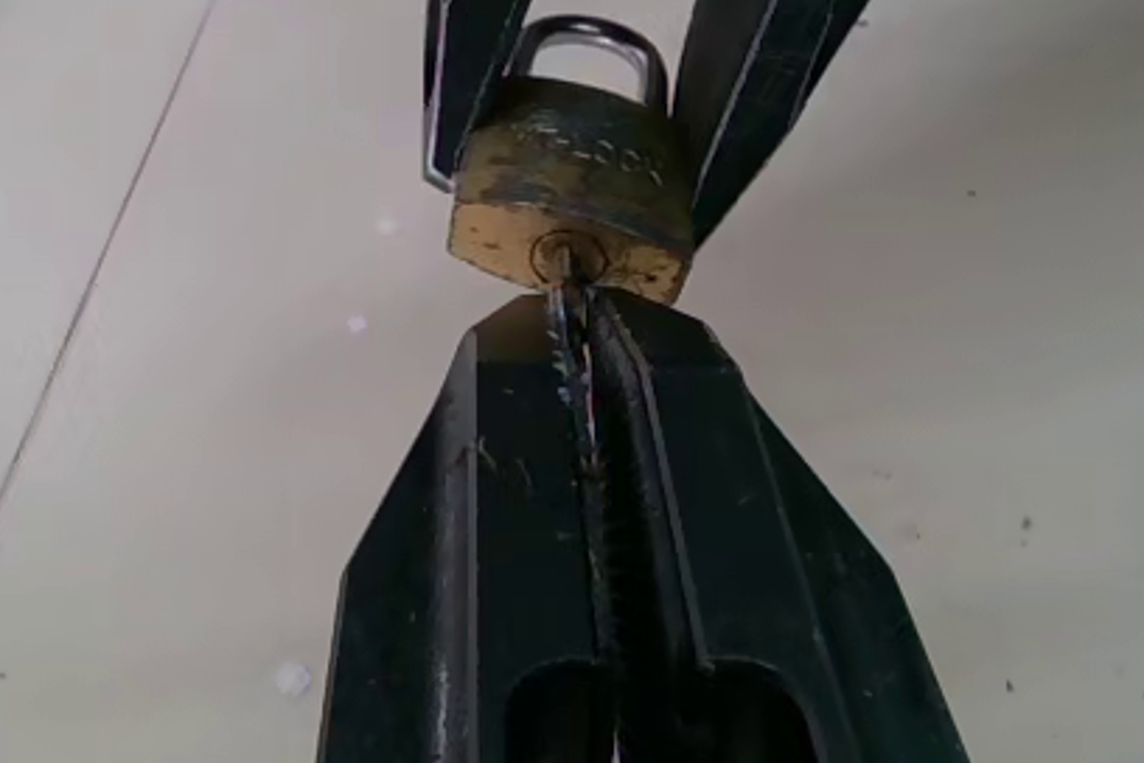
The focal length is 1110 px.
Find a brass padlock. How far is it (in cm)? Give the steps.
Position in the image: (570, 175)
Edges: (465, 142), (683, 166)
Span in pixels = sqrt((683 - 465)^2 + (166 - 142)^2) = 219 px
Actual span: about 2.2 cm
Depth = focal length * actual span / span in pixels = 1110 * 2.2 / 219 = 11.2 cm
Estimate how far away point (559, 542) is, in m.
0.06
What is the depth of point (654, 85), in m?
0.12
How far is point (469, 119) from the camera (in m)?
0.11
